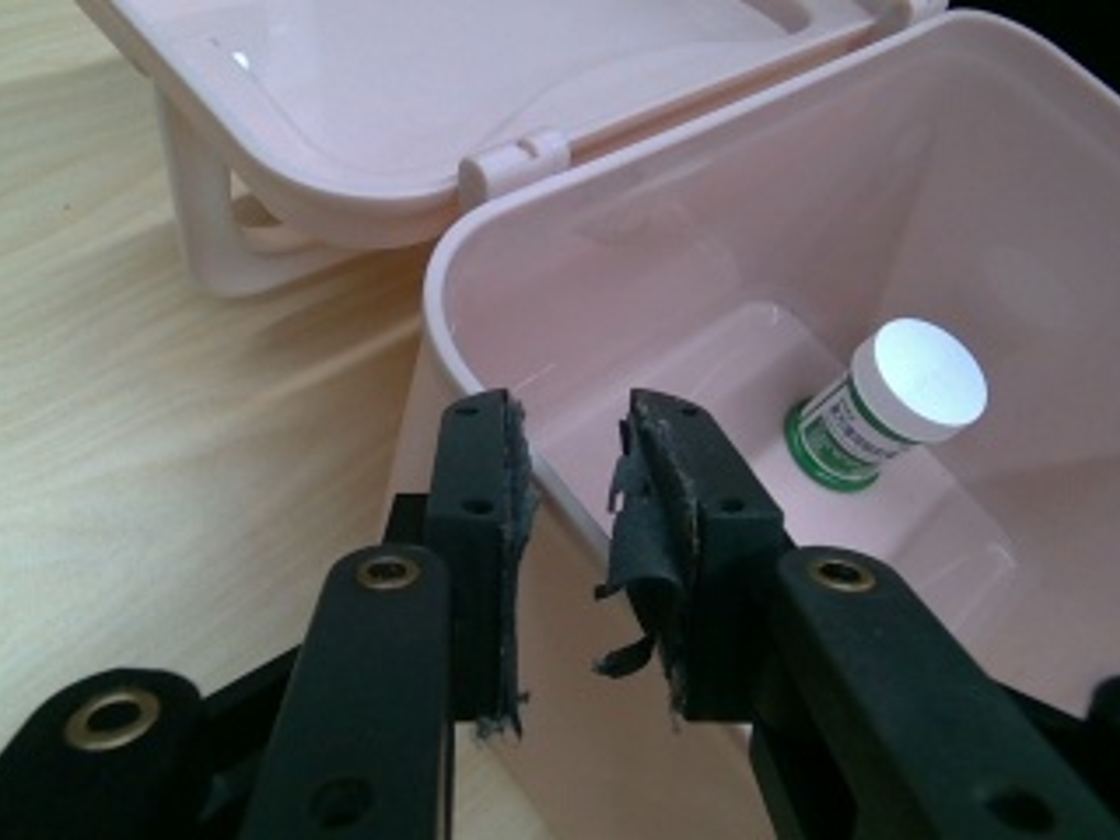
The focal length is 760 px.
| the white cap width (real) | 38 mm. |
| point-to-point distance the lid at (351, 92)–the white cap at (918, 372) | 187 mm. |
